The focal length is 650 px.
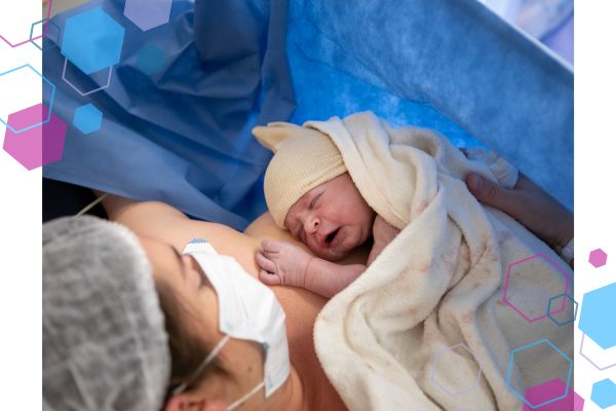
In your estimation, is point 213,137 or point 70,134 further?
point 213,137

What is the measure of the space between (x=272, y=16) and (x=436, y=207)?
45cm

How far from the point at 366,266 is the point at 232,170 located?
334 mm

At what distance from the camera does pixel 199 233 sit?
77 centimetres

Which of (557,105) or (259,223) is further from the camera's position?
(259,223)

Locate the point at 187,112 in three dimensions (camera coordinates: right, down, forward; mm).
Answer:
(-187, -144, 1006)

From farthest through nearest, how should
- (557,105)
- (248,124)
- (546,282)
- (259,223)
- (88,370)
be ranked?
(248,124) → (259,223) → (546,282) → (557,105) → (88,370)

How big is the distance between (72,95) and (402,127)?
0.45m

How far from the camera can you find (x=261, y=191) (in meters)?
1.05

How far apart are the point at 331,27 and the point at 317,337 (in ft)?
1.46

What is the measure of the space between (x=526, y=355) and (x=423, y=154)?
27cm

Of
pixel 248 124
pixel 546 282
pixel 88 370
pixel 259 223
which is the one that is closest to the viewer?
pixel 88 370

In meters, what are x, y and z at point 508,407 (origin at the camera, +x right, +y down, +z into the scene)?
(0.21, 0.21, 0.69)

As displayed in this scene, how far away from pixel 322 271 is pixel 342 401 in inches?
5.9

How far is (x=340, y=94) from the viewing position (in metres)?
1.03

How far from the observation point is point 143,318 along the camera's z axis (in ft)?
1.50

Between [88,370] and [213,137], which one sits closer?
[88,370]

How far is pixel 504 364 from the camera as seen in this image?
2.33ft

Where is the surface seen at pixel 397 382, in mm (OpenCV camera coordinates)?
(95, 188, 689)

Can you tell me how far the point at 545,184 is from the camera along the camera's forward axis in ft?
1.92

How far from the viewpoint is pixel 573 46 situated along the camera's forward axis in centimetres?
64

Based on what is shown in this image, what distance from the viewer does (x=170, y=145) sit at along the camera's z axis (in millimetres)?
981

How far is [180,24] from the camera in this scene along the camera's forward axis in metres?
0.99
